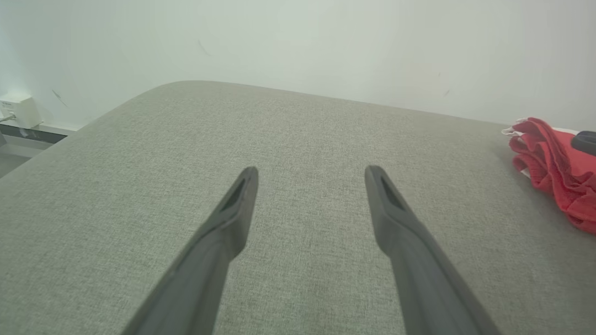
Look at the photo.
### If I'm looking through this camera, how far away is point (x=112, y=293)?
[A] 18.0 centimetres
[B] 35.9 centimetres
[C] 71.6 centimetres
[A] 18.0 centimetres

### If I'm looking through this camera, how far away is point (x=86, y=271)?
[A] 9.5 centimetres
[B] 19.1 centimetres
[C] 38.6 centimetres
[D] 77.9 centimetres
[B] 19.1 centimetres

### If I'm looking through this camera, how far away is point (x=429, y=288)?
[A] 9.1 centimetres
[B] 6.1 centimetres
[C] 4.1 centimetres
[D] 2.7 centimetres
[B] 6.1 centimetres

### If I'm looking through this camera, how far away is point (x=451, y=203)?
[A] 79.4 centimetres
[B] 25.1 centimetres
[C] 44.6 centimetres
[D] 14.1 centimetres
[B] 25.1 centimetres

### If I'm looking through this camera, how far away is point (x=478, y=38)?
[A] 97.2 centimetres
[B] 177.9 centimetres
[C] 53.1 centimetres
[C] 53.1 centimetres

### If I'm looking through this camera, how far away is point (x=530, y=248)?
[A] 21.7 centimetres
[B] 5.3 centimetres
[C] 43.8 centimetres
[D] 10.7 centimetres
[A] 21.7 centimetres

